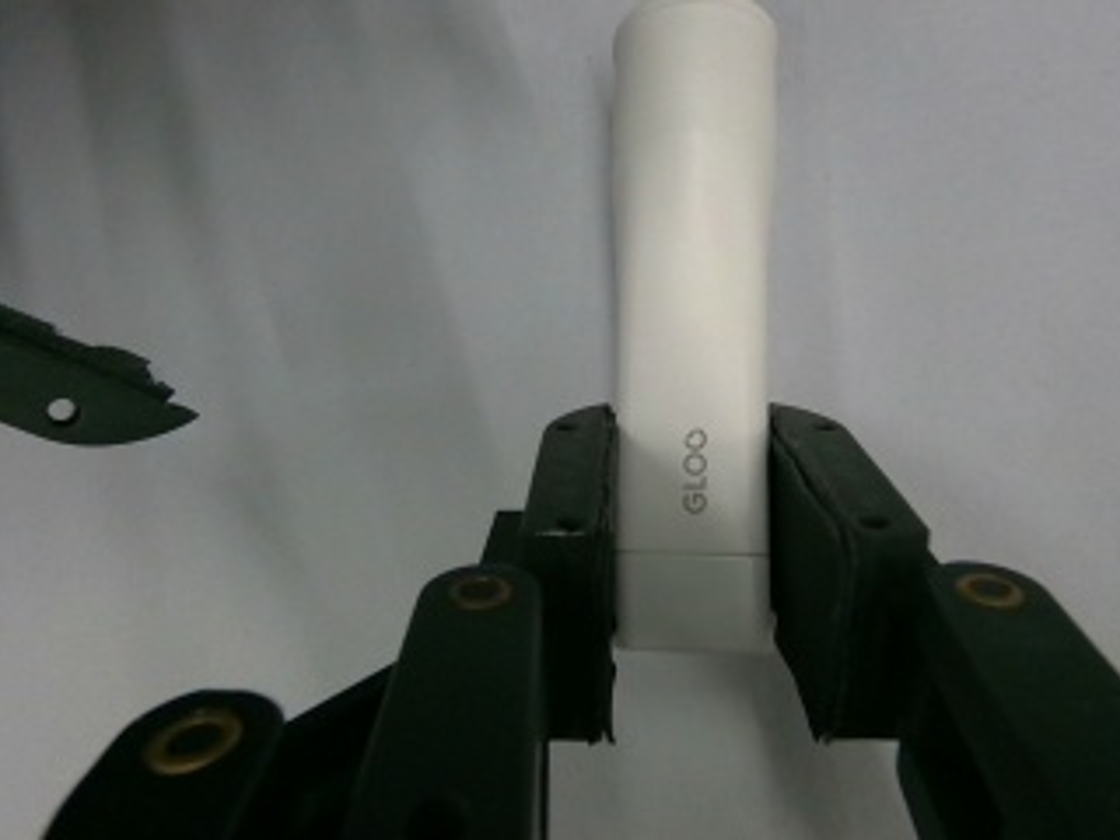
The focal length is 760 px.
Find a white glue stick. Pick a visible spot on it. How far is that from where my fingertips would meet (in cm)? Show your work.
Where the fingertips would meet: at (685, 463), depth ≈ 11.2 cm
White glue stick: at (694, 43), depth ≈ 8.9 cm
Forward = object depth - fingertip depth = 8.9 - 11.2 = -2.3 cm
Right of the fingertips ≈ -0.1 cm
Down from the fingertips ≈ -5.1 cm
Distance = √(forward² + right² + down²) = √((-2.3)² + (-0.1)² + (-5.1)²) = 5.6 cm
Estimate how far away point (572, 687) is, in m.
0.072
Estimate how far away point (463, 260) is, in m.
0.127
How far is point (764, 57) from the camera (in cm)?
9.3
